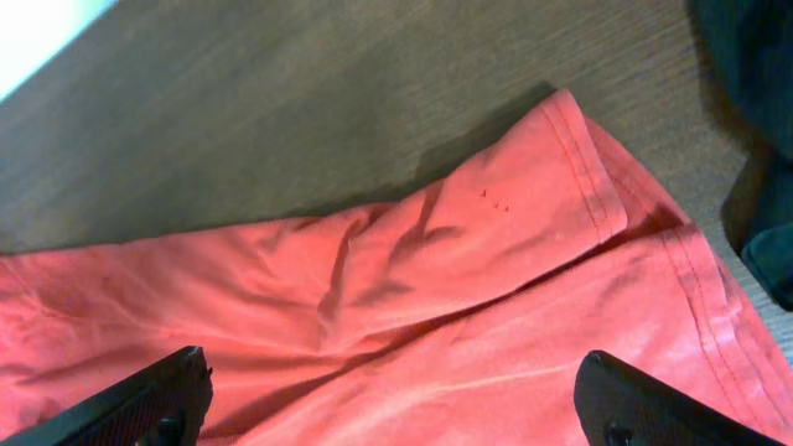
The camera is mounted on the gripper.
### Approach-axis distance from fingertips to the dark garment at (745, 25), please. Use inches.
5.2 in more.

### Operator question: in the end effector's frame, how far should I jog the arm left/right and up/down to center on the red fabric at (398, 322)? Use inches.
Move 0.1 in right and 2.8 in down.

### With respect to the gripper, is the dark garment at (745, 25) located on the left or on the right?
That's right.

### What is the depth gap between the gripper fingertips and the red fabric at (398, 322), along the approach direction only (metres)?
Around 0.105 m forward.

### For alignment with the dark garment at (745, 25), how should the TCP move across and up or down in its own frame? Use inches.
Move 6.3 in right and 3.0 in up.

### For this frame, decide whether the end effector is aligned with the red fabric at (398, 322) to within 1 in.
no

